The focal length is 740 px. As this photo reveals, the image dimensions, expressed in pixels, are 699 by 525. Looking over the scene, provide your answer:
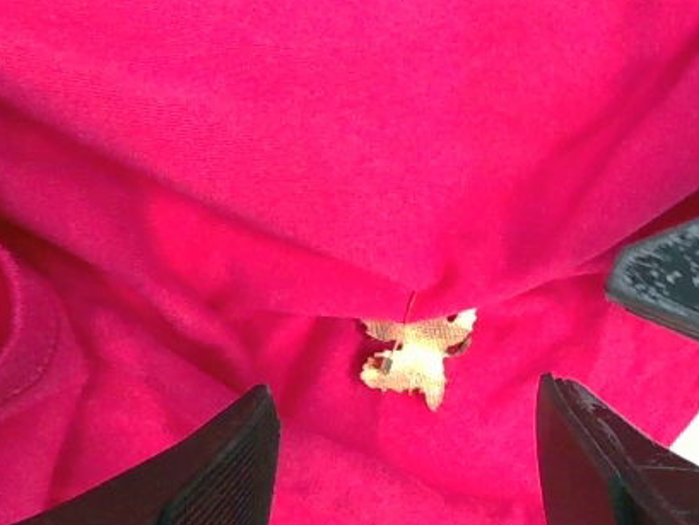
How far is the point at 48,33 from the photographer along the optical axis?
5.93 inches

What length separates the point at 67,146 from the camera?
0.505 ft

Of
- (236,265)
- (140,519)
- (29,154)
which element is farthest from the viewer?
(236,265)

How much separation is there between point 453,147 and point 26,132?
0.11 meters

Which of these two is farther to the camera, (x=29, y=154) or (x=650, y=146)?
(x=650, y=146)

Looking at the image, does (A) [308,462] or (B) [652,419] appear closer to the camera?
(A) [308,462]

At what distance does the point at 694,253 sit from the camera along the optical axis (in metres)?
0.17

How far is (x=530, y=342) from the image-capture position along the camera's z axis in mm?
245

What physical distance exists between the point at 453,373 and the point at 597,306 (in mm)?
65

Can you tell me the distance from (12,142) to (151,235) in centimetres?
3.4

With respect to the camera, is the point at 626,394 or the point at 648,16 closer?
the point at 648,16

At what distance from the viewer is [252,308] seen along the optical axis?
0.19 metres

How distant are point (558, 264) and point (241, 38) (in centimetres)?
11.4

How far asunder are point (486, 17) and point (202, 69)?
0.08 metres

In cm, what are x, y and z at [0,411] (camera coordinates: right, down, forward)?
(-6.9, 3.0, 15.1)

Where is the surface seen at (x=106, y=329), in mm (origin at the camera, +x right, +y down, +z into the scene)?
(-53, 15, 169)

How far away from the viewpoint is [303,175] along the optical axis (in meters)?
0.18

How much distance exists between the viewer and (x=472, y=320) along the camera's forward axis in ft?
0.75

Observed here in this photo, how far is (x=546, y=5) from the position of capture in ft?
0.70

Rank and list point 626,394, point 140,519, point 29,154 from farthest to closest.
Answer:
point 626,394, point 29,154, point 140,519

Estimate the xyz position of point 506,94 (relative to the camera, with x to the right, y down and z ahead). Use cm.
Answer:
(4.6, -4.8, 21.4)

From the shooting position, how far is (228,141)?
0.17 m

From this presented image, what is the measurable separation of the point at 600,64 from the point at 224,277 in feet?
0.43
